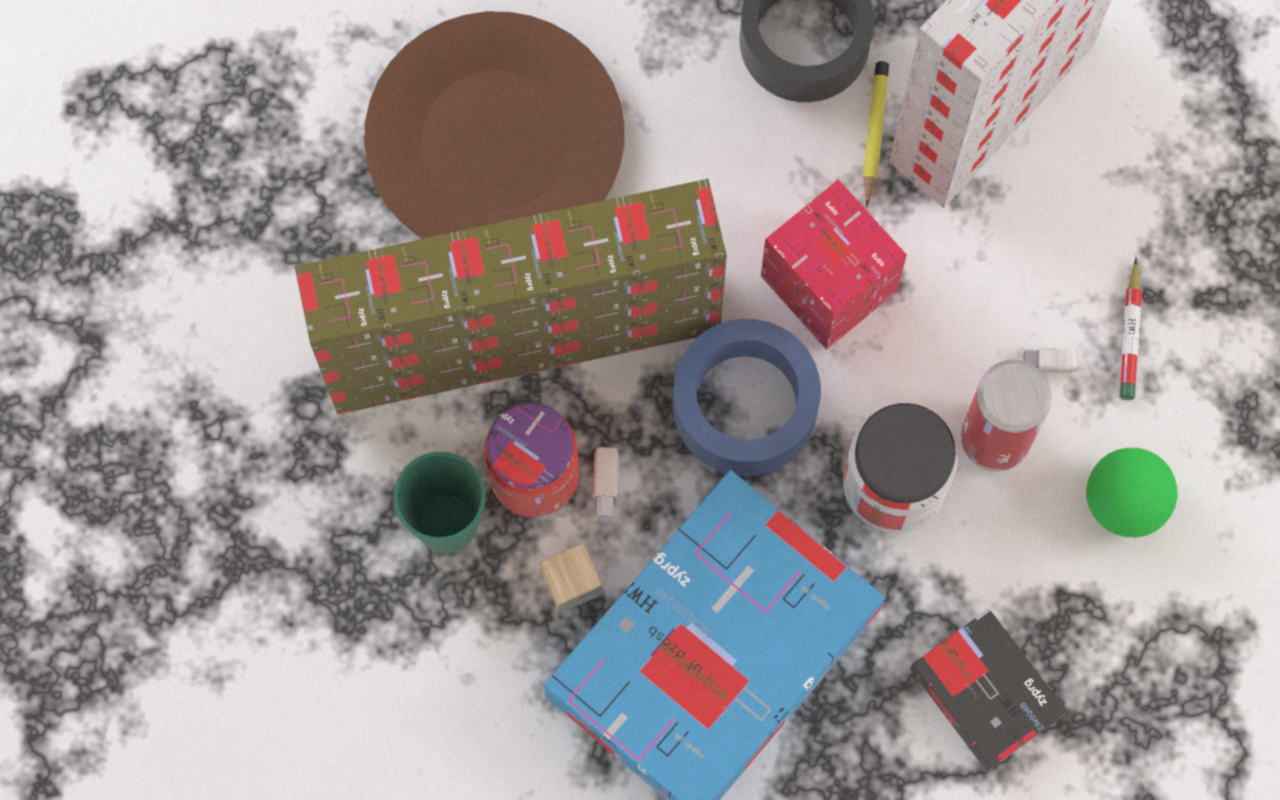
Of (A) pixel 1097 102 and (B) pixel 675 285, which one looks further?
(A) pixel 1097 102

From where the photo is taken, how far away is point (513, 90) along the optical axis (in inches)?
98.61

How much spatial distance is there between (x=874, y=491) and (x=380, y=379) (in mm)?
369

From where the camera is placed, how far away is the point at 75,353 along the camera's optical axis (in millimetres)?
2459

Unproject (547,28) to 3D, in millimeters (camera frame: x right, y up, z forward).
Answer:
(-71, 285, 2502)

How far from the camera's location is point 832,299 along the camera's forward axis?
2365 millimetres

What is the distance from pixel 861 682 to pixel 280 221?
22.14 inches

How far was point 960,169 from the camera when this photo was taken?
7.914ft

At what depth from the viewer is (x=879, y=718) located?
94.10 inches

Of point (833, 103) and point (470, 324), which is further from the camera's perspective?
point (833, 103)

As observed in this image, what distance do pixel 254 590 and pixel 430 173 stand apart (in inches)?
13.63

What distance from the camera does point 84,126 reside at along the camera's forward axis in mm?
2503

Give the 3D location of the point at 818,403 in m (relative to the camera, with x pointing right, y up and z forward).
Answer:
(0.131, -0.003, 2.399)

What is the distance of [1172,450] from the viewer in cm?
243.9

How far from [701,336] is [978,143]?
0.248 meters

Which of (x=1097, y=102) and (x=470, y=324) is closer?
(x=470, y=324)

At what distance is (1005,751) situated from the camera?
2.359 meters

